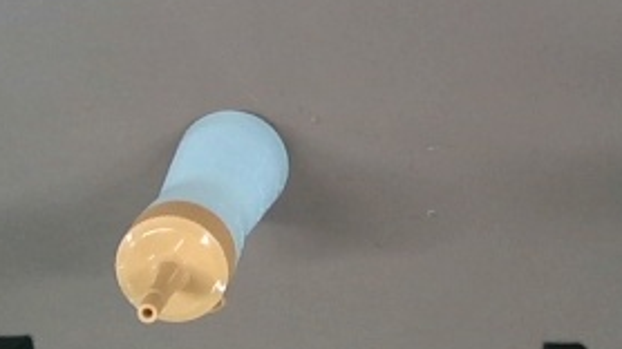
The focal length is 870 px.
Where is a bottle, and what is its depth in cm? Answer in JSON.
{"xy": [180, 253], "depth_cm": 39.2}
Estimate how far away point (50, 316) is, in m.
0.58
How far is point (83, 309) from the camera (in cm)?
57.7
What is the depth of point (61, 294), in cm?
57.5
